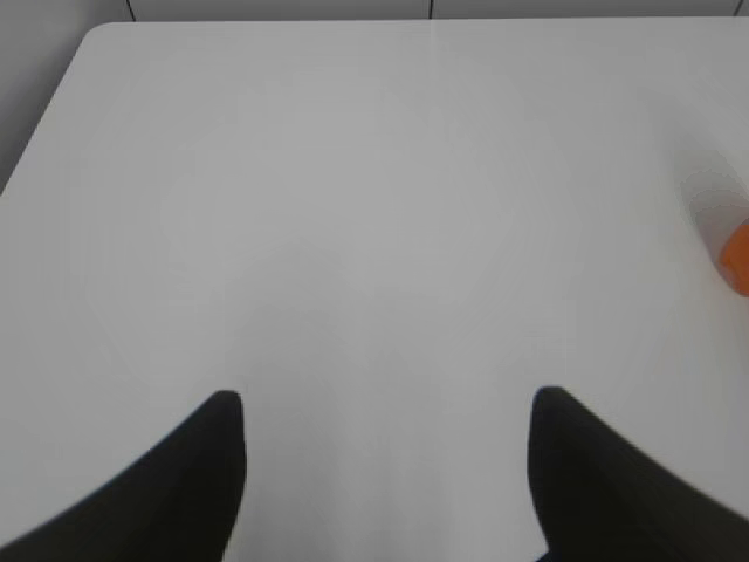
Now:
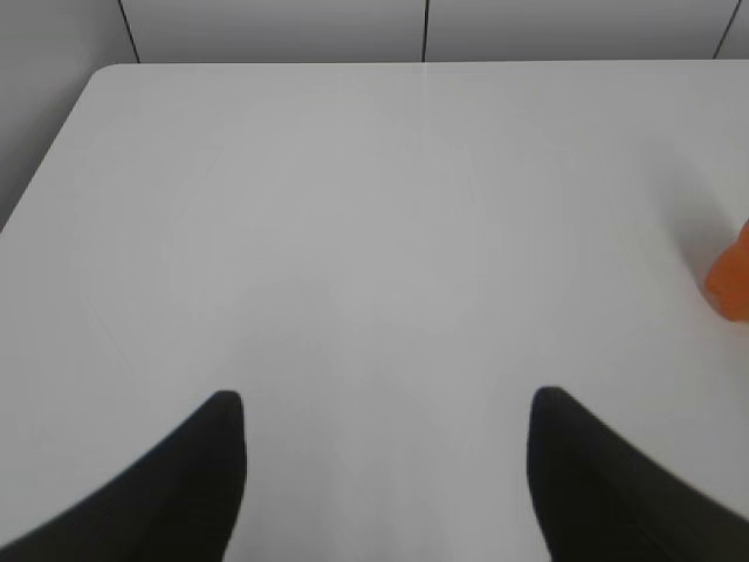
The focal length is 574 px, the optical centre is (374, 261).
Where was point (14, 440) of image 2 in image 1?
[18, 418]
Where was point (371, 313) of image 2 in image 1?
[376, 288]
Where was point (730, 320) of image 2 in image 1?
[745, 296]
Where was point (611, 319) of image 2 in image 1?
[622, 295]
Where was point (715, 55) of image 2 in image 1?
[737, 12]
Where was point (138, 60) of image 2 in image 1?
[134, 18]
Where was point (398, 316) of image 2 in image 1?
[404, 292]
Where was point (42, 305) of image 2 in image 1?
[42, 279]
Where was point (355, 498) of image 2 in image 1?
[360, 478]
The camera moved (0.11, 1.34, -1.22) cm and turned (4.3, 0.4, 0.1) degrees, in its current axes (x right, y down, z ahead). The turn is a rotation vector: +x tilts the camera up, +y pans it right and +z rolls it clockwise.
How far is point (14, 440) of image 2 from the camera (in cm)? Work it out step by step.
In image 1: (18, 418)
Lens distortion: small
Without the rotation = (18, 418) rotated by (-4.3, -0.4, -0.1) degrees = (4, 467)
Shift in y = 467 - 440 = 27 px
Pixels from centre = 467 - 261 = 206 px
Depth = (focal length * move down - pixels from centre * move ahead) / shift = (574 * 1.34 - 206 * (-1.22)) / 27 = (769.16 - (-251.32)) / 27 = 1020.48 / 27 = 37.8 cm
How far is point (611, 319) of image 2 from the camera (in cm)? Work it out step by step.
In image 1: (622, 295)
Lens distortion: small
Without the rotation = (622, 295) rotated by (-4.3, -0.4, -0.1) degrees = (619, 338)
Shift in y = 338 - 319 = 19 px
Pixels from centre = 338 - 261 = 77 px
Depth = (focal length * move down - pixels from centre * move ahead) / shift = (574 * 1.34 - 77 * (-1.22)) / 19 = (769.16 - (-93.94)) / 19 = 863.1 / 19 = 45.4 cm
